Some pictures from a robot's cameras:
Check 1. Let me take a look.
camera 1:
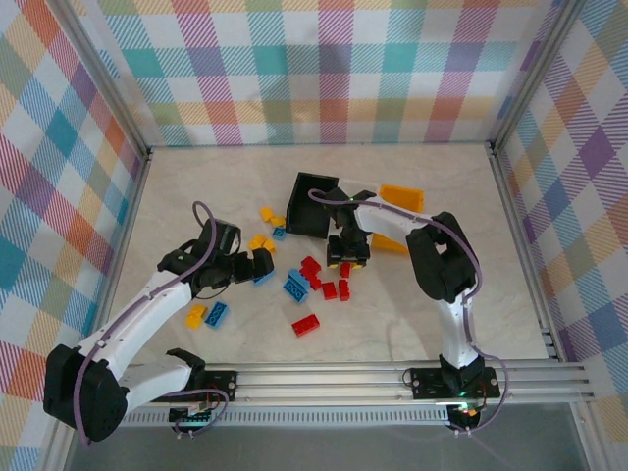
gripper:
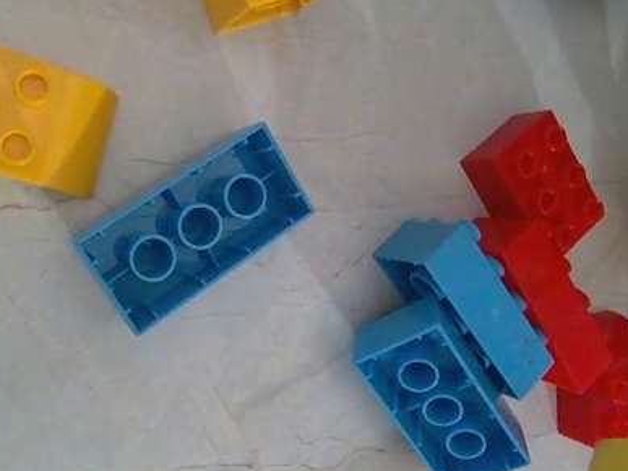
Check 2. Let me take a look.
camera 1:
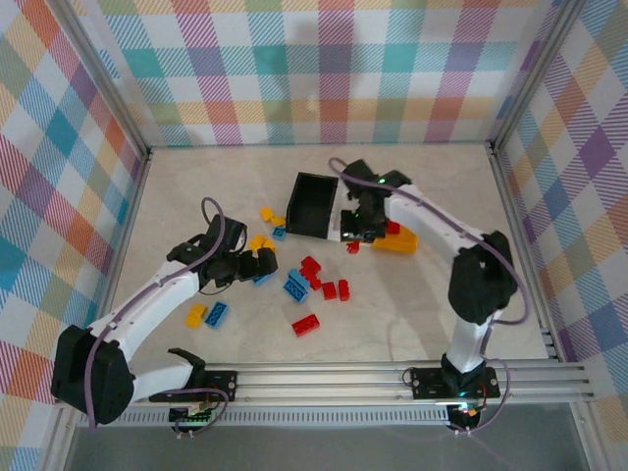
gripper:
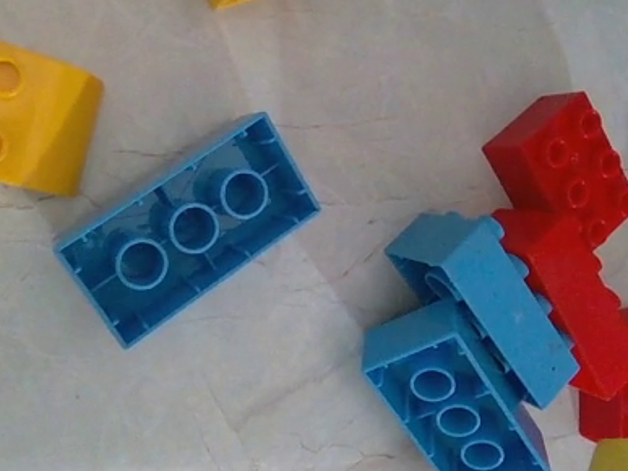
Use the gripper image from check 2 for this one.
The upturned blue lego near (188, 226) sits 168 millimeters from the camera.
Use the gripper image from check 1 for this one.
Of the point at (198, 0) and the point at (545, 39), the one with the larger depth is the point at (545, 39).
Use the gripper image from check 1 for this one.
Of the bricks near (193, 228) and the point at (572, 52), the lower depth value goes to the bricks near (193, 228).
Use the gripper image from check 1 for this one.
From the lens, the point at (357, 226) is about 226 millimeters away.
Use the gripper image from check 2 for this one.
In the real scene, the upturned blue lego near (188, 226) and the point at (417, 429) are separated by 99 millimeters, point to point.
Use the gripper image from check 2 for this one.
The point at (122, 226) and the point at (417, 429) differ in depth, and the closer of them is the point at (122, 226).
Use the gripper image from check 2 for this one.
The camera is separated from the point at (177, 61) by 177 millimeters.
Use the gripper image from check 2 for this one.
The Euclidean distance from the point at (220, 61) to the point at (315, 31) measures 32 millimeters.
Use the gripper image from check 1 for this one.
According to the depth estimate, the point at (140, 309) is 179 millimeters from the camera.
